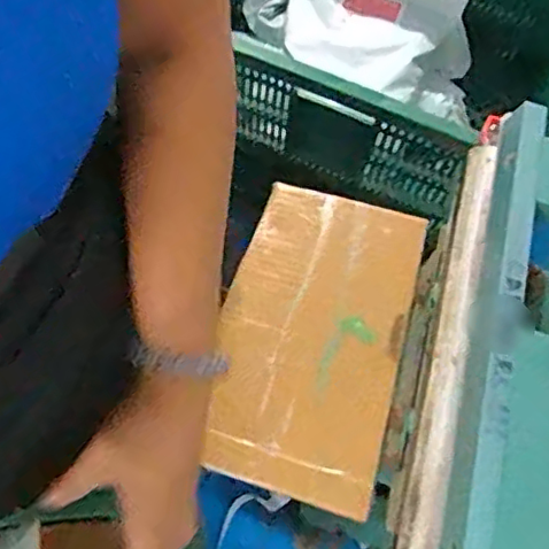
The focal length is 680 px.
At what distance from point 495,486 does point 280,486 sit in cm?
22.4

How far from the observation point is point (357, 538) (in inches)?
45.04

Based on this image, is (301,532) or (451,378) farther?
(301,532)

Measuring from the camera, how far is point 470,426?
1.530ft

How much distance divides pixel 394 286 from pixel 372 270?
25mm

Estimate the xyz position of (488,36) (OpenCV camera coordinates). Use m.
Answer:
(0.332, -0.372, 1.043)

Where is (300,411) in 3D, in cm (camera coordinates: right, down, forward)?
(2.1, 12.0, 63.1)

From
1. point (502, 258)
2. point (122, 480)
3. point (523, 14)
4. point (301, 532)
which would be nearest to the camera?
point (122, 480)

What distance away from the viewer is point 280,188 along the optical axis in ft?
2.254

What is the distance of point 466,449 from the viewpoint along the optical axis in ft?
1.510

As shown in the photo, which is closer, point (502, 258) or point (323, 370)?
point (502, 258)

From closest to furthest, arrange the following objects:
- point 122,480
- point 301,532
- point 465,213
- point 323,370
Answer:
point 122,480
point 465,213
point 323,370
point 301,532

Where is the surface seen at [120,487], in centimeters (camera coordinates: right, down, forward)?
(-9.4, 12.6, 41.8)

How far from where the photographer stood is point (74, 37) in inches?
9.30

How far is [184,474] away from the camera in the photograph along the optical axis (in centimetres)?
44.1

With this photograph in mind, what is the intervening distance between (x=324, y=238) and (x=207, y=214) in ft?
1.007

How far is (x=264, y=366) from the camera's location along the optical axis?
0.640 meters

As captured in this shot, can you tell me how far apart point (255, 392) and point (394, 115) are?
12.78 inches

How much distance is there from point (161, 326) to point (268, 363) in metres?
0.273

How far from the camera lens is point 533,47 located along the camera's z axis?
3.180 feet

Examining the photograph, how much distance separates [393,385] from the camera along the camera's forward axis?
623mm

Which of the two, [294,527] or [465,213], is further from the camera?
[294,527]

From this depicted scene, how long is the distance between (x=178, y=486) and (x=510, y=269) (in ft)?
0.854
